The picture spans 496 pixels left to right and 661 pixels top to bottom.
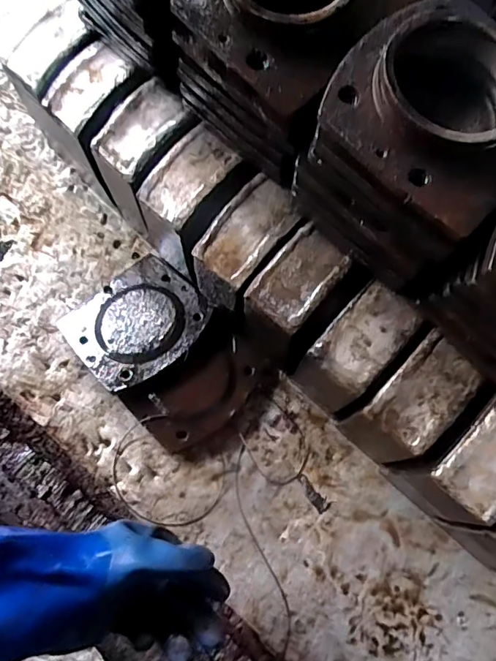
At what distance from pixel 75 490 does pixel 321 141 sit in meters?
0.450

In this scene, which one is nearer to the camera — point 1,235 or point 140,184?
point 140,184

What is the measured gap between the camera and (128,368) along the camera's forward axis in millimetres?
563

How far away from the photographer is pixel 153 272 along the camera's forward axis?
634 mm

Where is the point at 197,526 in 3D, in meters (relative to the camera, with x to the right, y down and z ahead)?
(-0.054, 0.212, 0.528)

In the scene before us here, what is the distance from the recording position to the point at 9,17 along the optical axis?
0.821m

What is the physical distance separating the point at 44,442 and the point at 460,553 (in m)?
0.494

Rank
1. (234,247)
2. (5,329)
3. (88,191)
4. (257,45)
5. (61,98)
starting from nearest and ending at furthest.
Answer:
(257,45) < (234,247) < (61,98) < (5,329) < (88,191)

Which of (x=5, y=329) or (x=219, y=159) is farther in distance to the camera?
(x=5, y=329)

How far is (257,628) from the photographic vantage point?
1.628 feet

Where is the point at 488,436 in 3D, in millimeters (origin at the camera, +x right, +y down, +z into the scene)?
(199, 87, 404)

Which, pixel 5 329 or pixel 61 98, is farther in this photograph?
pixel 5 329

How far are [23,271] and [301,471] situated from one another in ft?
1.456

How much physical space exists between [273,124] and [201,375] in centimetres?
28.8

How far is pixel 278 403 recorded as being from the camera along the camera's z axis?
0.590 m

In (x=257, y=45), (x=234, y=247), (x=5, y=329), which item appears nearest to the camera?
(x=257, y=45)

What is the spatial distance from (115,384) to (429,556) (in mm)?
401

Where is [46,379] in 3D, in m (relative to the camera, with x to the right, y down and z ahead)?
(-0.242, 0.058, 0.585)

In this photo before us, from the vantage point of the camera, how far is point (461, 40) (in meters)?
0.343

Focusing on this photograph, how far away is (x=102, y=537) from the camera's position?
14.51 inches

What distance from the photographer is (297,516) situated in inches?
21.48

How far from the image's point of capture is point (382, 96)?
13.44 inches

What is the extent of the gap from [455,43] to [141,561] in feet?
1.426
